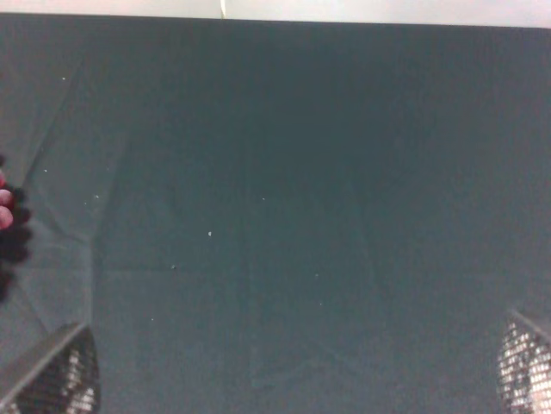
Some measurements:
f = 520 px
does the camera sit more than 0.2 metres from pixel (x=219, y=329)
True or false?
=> true
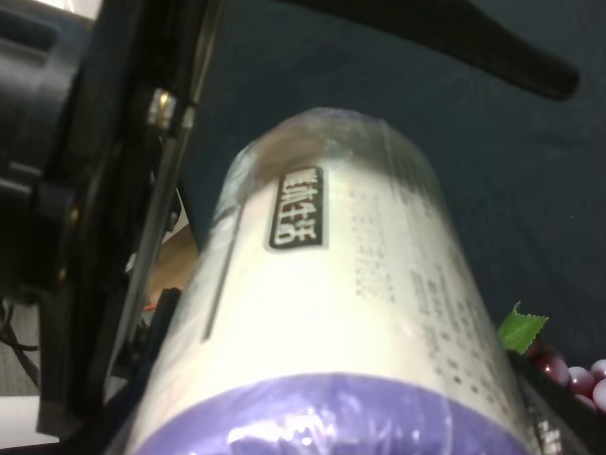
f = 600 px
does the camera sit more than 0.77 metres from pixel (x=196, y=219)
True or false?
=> false
